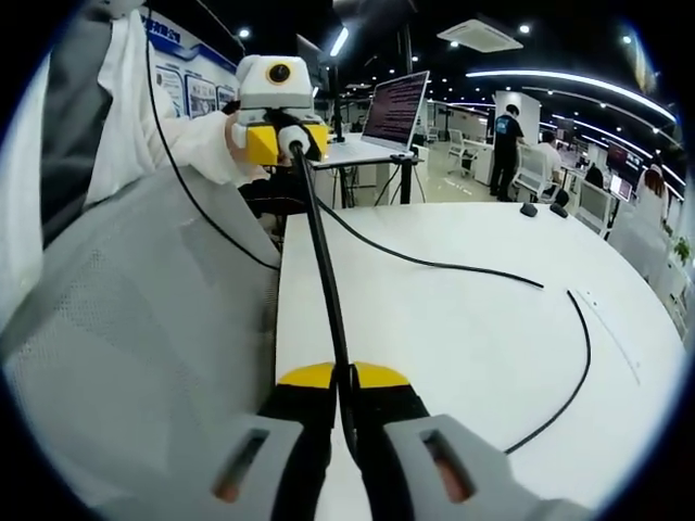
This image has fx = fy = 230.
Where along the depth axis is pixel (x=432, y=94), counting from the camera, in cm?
444.9 centimetres.
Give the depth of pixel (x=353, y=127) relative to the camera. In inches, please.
197.2 inches.
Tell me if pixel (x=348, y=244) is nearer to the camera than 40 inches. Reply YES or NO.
YES.
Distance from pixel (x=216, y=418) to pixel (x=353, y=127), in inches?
235.9 inches.
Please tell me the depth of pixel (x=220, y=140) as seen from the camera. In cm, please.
23.1 centimetres.
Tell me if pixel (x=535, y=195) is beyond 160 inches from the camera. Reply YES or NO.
NO.
